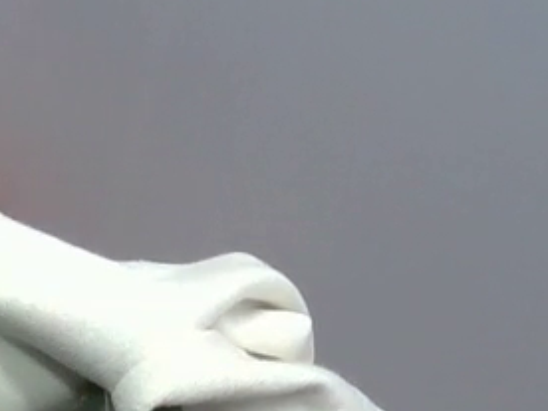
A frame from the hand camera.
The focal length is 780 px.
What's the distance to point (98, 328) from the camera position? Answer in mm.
Point (98, 328) lies at roughly 119 mm from the camera.

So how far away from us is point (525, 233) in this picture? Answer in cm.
The range from the camera to point (525, 233) is 55.9 cm.

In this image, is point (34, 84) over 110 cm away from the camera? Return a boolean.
false

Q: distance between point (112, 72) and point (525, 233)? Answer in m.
A straight line from point (112, 72) to point (525, 233) would be 0.400 m long.

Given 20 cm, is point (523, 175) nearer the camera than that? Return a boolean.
false

